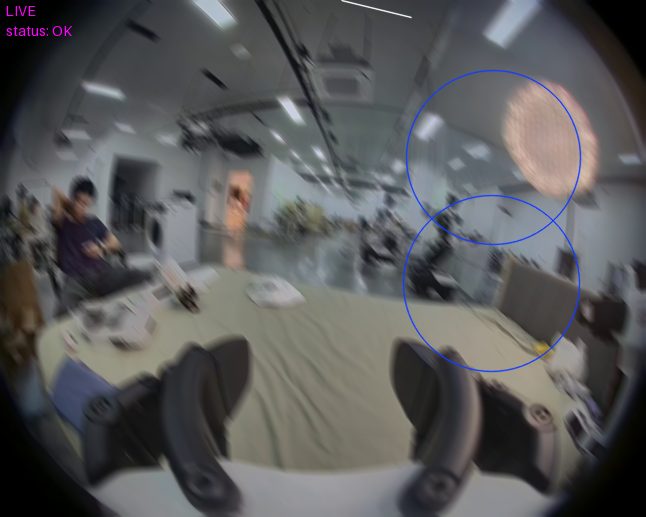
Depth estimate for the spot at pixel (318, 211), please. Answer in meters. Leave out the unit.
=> 6.80
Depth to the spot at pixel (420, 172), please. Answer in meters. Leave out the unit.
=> 5.06
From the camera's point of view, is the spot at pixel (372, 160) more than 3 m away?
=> Yes.
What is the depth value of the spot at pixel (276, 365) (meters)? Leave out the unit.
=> 0.42
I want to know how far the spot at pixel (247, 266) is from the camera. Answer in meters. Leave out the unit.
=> 2.92
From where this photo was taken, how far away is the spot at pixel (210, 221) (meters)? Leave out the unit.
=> 6.23
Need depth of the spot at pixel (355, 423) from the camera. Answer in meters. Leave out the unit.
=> 0.28
